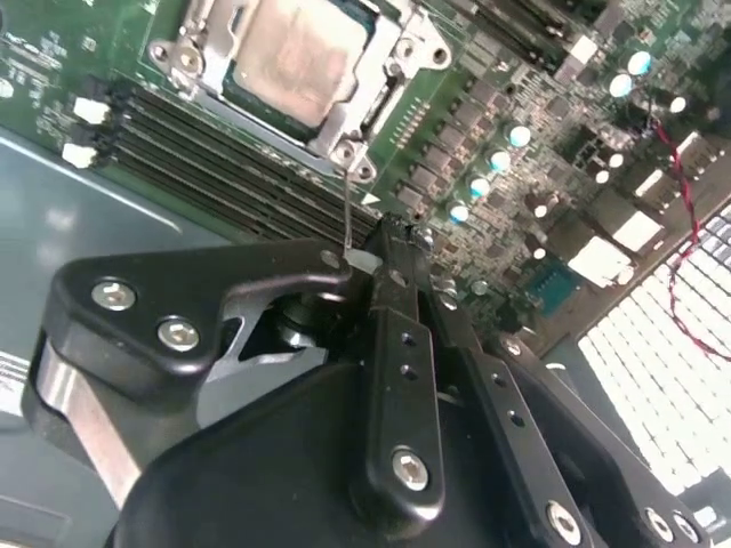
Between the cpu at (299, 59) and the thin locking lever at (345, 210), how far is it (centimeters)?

6.6cm or so.

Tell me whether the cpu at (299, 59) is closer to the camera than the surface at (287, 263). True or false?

false

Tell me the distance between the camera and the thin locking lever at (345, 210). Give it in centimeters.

About 20.8cm from the camera.

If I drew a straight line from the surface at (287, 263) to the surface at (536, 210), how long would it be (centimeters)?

About 13.6cm.

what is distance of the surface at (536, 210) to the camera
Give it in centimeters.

I'd estimate 19.7cm.

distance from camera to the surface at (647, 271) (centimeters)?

The camera is 18.6cm from the surface at (647, 271).

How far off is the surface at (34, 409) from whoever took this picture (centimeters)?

Depth: 7.6cm.

